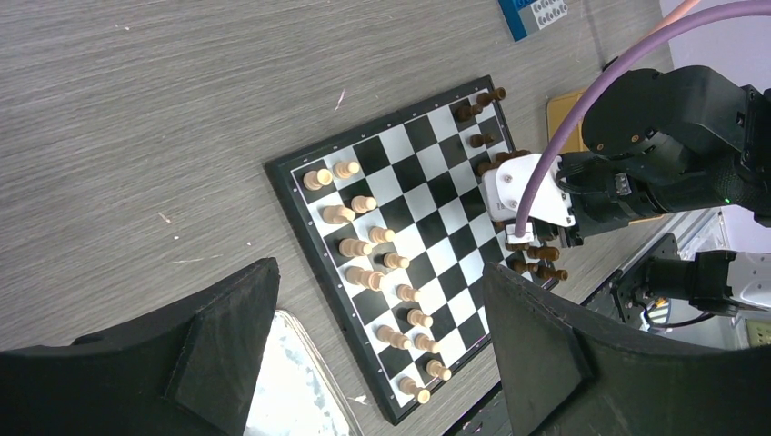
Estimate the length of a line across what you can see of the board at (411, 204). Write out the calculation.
Actual span ~ 27.8 cm
Edges: (376, 120), (474, 355)
Span in pixels = sqrt((474 - 376)**2 + (355 - 120)**2) = 255 px
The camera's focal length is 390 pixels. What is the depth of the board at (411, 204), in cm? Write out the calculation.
Depth = focal length * actual span / span in pixels = 390 * 27.8 / 255 = 42.5 cm
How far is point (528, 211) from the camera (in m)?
0.273
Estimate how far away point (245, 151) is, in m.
0.336
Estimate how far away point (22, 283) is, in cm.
26.2
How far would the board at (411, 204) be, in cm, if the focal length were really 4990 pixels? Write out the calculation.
Depth = focal length * actual span / span in pixels = 4990 * 27.8 / 255 = 544.0 cm
